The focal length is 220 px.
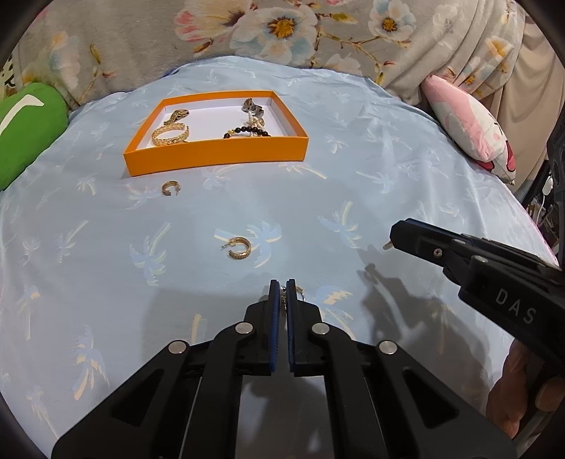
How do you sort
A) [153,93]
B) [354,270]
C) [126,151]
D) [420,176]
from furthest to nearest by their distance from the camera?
[153,93] > [420,176] > [126,151] > [354,270]

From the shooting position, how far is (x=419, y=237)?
109 mm

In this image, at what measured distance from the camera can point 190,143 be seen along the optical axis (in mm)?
195

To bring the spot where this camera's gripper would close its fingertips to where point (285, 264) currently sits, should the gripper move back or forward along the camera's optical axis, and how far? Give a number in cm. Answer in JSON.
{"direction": "forward", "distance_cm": 2.3}

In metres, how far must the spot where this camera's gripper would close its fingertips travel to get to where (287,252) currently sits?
0.035

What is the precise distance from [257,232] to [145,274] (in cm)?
9.3

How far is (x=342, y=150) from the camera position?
27.9 cm

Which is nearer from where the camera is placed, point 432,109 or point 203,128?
point 203,128

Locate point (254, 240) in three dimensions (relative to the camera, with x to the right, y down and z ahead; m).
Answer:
(-0.021, 0.008, 0.165)

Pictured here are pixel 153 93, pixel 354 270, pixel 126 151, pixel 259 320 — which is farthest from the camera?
pixel 153 93

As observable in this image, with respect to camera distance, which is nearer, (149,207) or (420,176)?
(149,207)

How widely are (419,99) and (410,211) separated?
0.634m

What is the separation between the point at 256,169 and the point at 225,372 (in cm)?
20.1

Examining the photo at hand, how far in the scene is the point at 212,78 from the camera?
375 millimetres

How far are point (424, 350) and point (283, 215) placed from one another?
0.525ft

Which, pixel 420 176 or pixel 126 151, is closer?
pixel 126 151

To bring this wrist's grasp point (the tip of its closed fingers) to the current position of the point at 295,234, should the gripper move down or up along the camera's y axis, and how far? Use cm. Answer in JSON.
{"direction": "up", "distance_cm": 3.0}

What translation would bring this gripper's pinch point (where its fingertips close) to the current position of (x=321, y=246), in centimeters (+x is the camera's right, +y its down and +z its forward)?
(3.1, -2.2, 3.8)

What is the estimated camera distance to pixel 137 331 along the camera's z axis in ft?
0.344

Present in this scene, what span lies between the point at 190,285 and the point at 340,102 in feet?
1.473

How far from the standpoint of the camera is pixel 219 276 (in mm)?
141

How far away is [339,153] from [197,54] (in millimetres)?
452

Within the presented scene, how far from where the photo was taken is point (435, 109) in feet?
1.637

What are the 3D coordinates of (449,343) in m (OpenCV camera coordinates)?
(0.135, 0.092, 0.118)

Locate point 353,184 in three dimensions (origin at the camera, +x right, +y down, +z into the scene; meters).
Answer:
(0.078, -0.050, 0.229)

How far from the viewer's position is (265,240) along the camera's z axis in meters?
0.166

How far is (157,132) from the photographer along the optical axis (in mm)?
259
